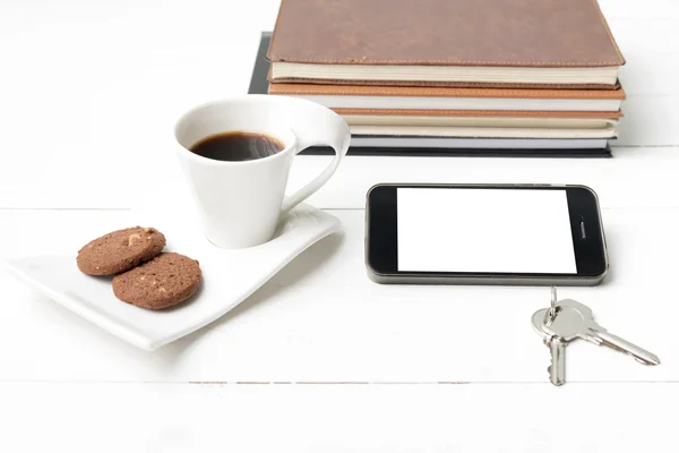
A gripper closing on the smartphone at 483,236 needs an opening of about 0.052 metres.
Edge to edge, the white coffee cup at 254,181 spans 0.086 metres.
The estimate for the length of the brown leather book cover at 448,93 is 0.212 metres.
From where the picture was taken, the metal key at 586,330 is about 0.675 metres away.
Along its longest axis, the metal key at 586,330 measures 0.067 metres.
The length of the chocolate cookie at 120,250 is about 0.046 metres.
